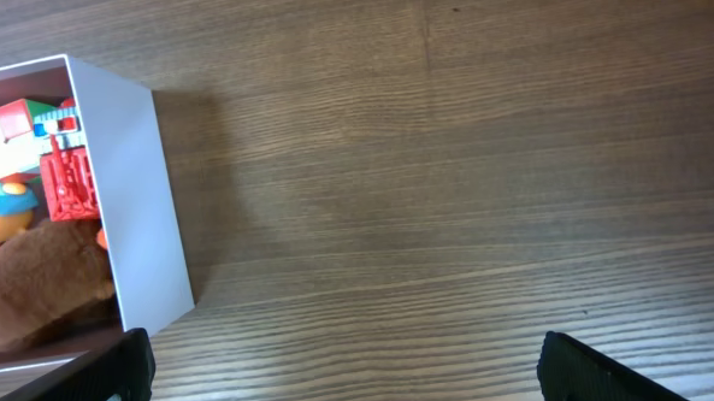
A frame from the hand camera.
1. Along the viewing direction, how far away is the spot at <130, 21>, in millimetres? Digits only.
324
2. Along the viewing direction, how far away is the spot at <505, 190>, in millimetres? Digits only.
315
3. Along the viewing direction, how far away is the spot at <133, 325>, in millimetres? Digits only.
244
4. Along the viewing direction, how far away is the spot at <676, 140>, in millimetres? Digits only.
307
